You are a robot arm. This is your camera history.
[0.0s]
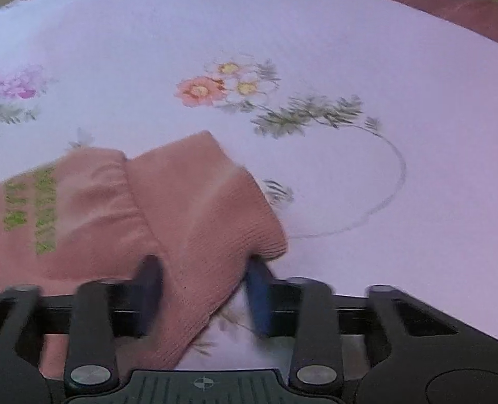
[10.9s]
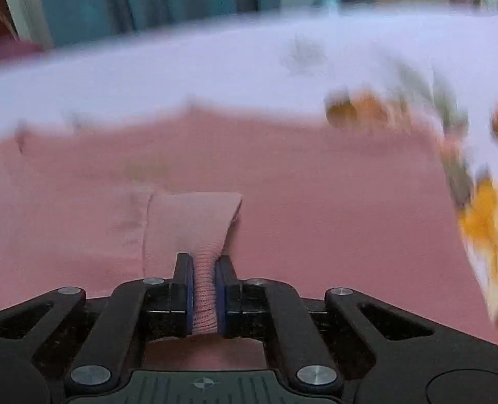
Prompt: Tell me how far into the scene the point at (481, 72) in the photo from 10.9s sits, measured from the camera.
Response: 13.6 inches.

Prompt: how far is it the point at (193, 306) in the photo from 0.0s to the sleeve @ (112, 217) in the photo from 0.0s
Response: 2.4 inches.

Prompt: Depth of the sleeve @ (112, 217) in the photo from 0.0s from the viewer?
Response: 7.1 inches.

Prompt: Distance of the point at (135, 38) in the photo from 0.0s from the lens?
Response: 12.7 inches.

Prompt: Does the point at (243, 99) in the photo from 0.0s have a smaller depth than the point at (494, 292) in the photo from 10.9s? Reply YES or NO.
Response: NO.

